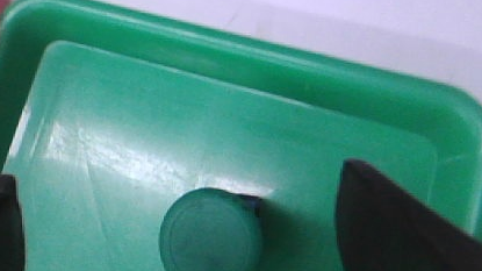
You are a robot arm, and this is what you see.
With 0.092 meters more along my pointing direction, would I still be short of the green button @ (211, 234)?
No

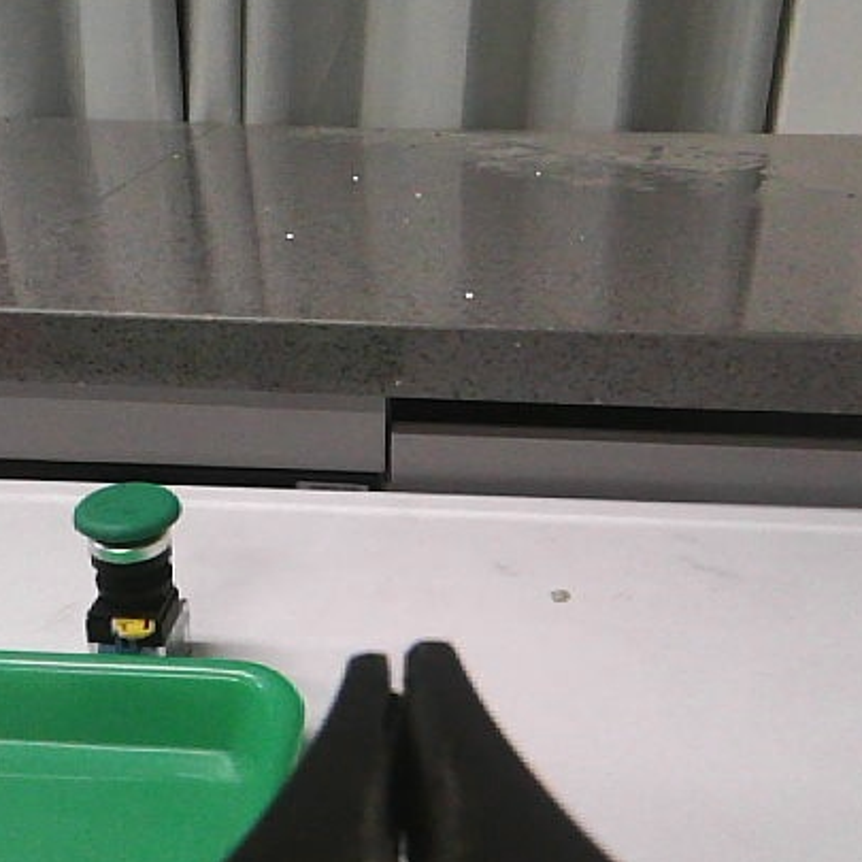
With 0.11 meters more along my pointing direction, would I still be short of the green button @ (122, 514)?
Yes

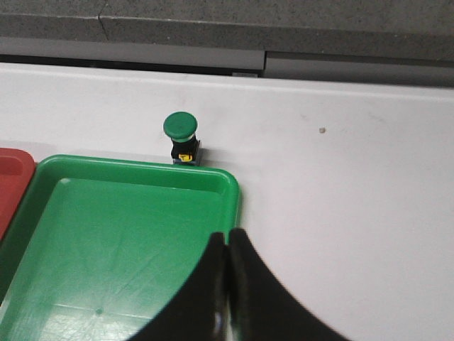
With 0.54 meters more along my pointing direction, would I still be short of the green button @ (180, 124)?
No

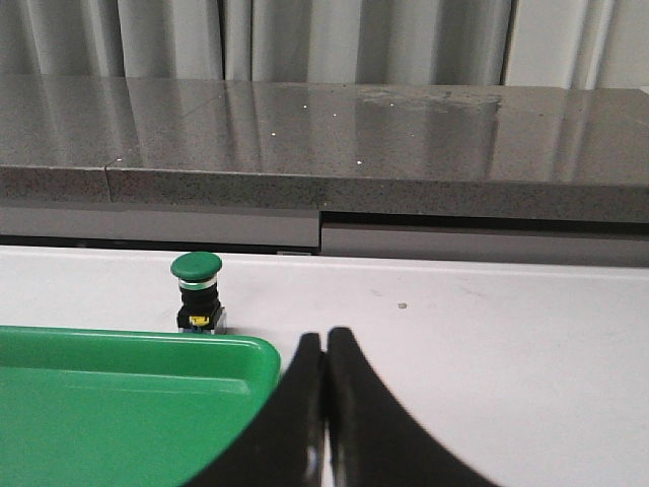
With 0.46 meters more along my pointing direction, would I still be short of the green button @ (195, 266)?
No

